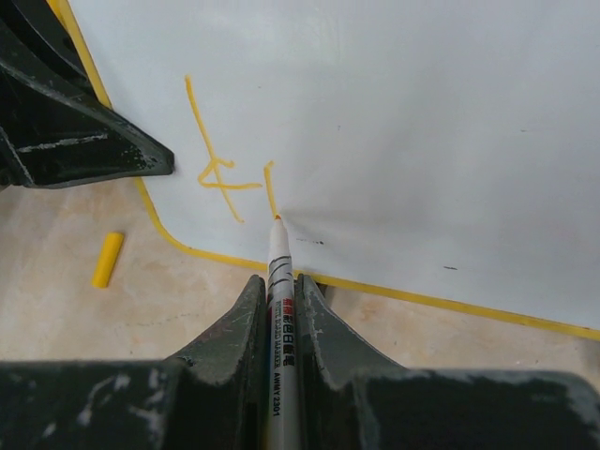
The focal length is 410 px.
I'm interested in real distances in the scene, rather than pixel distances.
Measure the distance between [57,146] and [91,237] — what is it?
0.119 m

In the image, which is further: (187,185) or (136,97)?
(187,185)

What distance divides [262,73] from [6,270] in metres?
0.306

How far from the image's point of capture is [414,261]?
19.2cm

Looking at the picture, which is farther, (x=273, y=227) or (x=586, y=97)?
(x=273, y=227)

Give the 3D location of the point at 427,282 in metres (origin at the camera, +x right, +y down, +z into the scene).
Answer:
(0.062, 0.028, 0.198)

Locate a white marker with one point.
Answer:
(283, 309)

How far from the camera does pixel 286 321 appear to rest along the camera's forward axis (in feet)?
0.356

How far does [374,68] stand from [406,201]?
0.188ft

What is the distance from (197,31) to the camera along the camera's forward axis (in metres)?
0.159

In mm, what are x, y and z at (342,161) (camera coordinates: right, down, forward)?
(18, -27, 173)

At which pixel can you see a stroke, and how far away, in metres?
(222,186), 0.210 metres

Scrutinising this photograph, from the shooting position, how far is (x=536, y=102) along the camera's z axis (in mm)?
130

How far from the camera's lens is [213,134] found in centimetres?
19.0

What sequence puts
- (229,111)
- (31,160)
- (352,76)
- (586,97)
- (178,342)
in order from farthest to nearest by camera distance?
(178,342) > (31,160) > (229,111) > (352,76) > (586,97)

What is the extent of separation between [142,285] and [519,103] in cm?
25.8

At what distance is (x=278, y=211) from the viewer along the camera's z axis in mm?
205

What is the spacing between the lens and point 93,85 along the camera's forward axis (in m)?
0.198

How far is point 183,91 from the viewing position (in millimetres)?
180
